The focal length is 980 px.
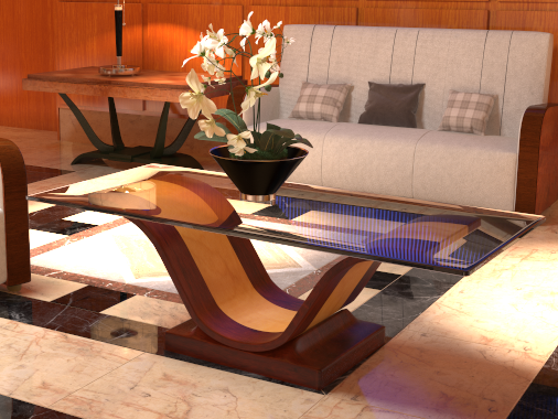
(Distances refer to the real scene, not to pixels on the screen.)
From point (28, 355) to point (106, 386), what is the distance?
1.24 ft

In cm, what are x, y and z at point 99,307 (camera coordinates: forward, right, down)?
(367, -68, 37)

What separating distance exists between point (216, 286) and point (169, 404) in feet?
1.85

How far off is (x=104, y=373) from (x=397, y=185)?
259 centimetres

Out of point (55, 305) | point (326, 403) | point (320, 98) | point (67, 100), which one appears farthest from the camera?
point (67, 100)

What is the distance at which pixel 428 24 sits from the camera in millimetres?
5791

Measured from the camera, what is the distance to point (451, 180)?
5.13 m

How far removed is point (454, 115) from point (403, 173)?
436mm

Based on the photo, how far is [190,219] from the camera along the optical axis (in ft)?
9.86

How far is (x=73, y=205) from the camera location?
10.5 feet

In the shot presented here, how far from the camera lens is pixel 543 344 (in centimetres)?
342

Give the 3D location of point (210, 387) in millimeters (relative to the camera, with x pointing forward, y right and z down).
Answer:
(2989, -211, 542)

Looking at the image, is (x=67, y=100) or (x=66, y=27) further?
(x=66, y=27)

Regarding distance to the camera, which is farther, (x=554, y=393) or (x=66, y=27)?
(x=66, y=27)

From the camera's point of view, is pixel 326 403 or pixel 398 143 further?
pixel 398 143

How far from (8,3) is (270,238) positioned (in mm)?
5612

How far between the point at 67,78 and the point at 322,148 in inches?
68.5

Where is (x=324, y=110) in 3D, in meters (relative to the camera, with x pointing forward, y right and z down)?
(5.65, 0.26, -0.57)

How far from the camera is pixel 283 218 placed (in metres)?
3.04

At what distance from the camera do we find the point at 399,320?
362 cm

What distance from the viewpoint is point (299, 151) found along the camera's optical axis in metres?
3.36

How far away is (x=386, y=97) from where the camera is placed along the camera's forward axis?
557 cm

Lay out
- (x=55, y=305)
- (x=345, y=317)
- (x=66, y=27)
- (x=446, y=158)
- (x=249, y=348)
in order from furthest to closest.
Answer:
(x=66, y=27)
(x=446, y=158)
(x=55, y=305)
(x=345, y=317)
(x=249, y=348)
